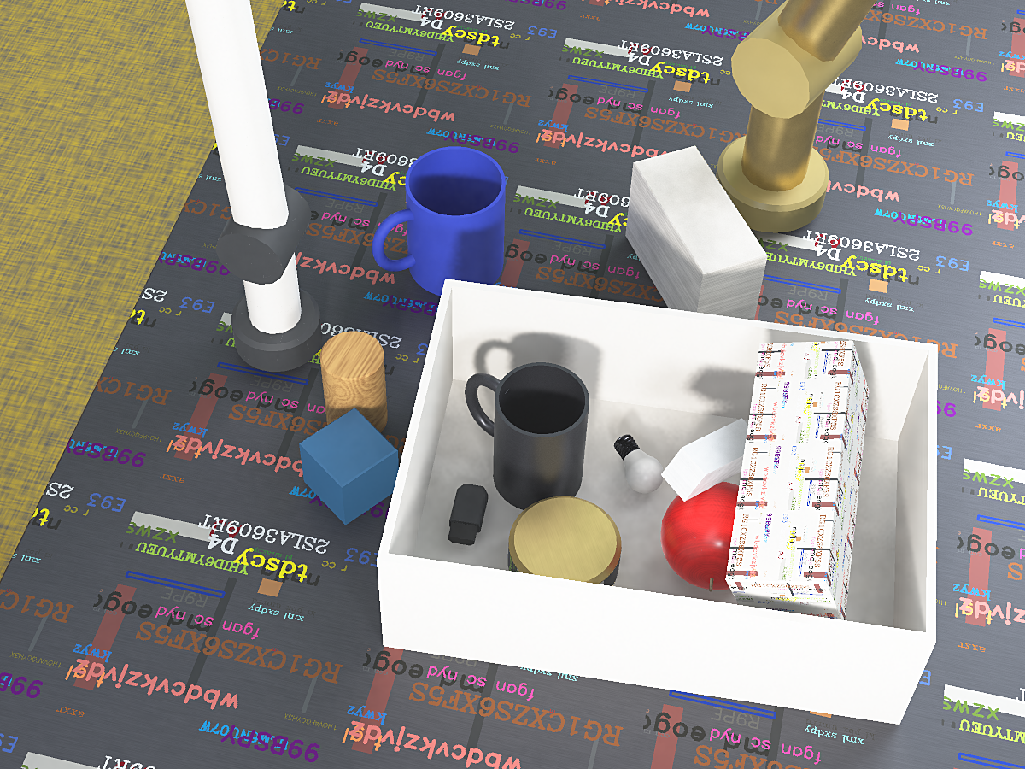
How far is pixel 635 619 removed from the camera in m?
1.174

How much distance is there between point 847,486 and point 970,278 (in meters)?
0.377

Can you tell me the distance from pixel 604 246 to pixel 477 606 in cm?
43.5

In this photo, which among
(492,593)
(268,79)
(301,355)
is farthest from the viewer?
(268,79)

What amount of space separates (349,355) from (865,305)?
46.1 centimetres

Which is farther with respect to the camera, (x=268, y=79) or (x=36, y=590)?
(x=268, y=79)

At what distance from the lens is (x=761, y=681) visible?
3.980 ft

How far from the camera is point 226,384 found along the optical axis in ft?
4.615

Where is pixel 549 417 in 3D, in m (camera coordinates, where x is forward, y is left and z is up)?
(1.346, -0.029, -0.026)

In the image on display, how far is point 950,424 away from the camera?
1398 millimetres

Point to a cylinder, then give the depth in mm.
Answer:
(354, 378), 1308 mm

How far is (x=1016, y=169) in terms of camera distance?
1582mm

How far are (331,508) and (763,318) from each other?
1.349 ft

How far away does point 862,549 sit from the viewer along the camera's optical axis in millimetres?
1318

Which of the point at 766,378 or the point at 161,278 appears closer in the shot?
the point at 766,378

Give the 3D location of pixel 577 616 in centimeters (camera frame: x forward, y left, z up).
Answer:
(118.3, -4.5, -16.1)

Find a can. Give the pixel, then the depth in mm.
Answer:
[565,542], 1275 mm

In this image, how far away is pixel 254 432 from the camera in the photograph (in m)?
1.377

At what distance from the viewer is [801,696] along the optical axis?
122.1 cm
